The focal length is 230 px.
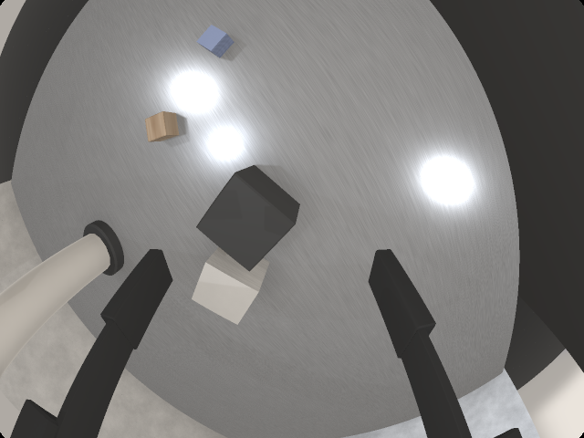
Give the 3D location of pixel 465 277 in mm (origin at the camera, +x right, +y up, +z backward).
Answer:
(235, -79, -233)

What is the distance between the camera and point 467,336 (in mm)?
269

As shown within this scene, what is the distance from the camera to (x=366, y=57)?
169mm

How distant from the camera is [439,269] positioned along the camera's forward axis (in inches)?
9.17

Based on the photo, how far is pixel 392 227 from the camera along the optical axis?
22.2 centimetres

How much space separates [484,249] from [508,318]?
21.6cm

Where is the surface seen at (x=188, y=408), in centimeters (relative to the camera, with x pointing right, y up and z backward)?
(-31.6, -57.7, -46.1)

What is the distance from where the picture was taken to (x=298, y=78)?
0.602ft

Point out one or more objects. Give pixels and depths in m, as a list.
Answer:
- block (249, 216): 0.169 m

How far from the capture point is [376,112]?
0.187m

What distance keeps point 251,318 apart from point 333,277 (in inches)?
5.00

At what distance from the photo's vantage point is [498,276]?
22.8 cm

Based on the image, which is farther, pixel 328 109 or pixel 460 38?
pixel 460 38

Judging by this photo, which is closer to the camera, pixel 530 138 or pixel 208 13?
pixel 208 13

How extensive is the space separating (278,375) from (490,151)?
0.456 m

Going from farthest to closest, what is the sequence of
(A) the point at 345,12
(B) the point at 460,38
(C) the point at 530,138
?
(B) the point at 460,38, (C) the point at 530,138, (A) the point at 345,12

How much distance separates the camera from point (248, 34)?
0.557 ft

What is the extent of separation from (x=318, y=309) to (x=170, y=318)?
24.1 cm
